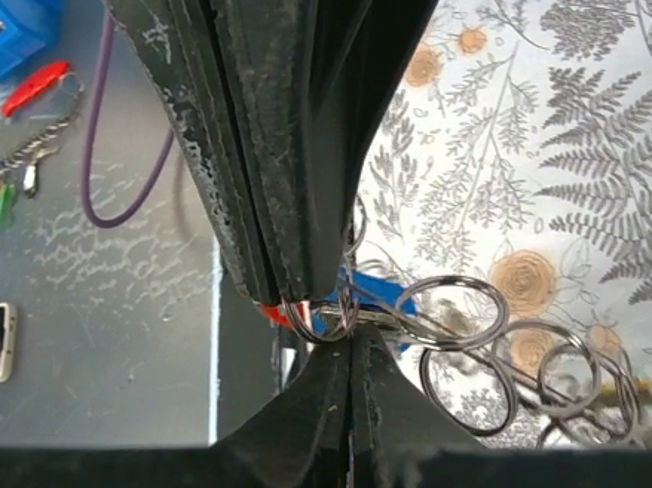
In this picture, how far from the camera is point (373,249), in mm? 441 millimeters.
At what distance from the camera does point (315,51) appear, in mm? 100 millimeters.
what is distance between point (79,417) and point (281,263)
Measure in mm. 526 millimeters.
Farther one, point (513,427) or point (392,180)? Point (392,180).
